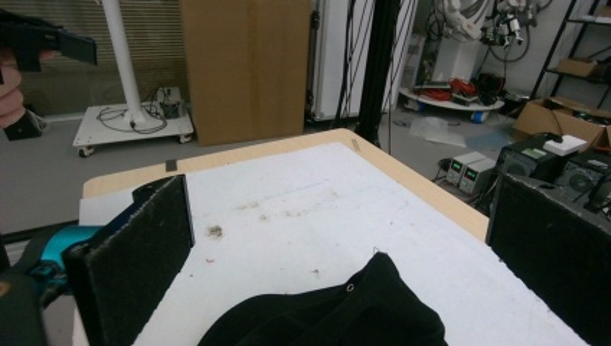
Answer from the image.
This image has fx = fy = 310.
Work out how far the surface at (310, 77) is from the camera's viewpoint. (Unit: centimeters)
The camera is separated from the surface at (310, 77) by 214.1 cm.

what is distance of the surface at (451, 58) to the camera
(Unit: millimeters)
From the lens, the surface at (451, 58) is about 2827 mm away.

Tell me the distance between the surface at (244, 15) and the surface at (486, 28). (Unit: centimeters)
Between the surface at (244, 15) and the surface at (486, 28), the distance is 209.6 cm.

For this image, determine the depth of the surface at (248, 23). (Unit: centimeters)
From the viewpoint of this photo, the surface at (248, 23) is 176.6 cm away.

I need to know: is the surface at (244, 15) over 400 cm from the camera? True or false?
false

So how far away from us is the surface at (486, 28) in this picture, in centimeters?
Along the camera's viewing axis, the surface at (486, 28) is 262.3 cm out.

